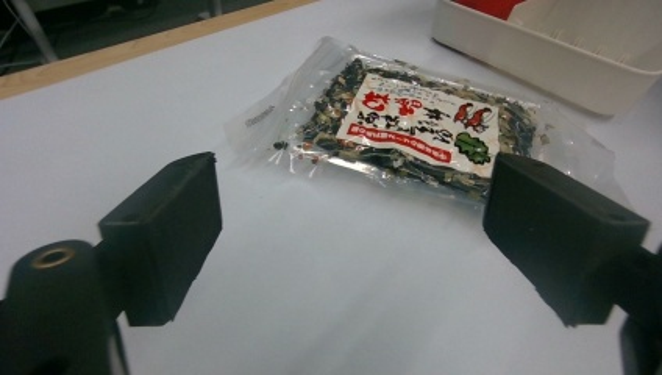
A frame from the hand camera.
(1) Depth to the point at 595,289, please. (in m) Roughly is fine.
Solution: 0.07 m
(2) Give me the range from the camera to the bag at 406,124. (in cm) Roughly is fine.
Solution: 27 cm
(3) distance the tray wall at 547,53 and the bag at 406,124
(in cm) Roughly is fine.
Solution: 17 cm
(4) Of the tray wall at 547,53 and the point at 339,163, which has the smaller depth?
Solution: The point at 339,163
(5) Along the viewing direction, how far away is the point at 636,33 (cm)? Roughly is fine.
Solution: 36 cm
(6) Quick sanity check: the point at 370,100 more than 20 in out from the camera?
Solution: No
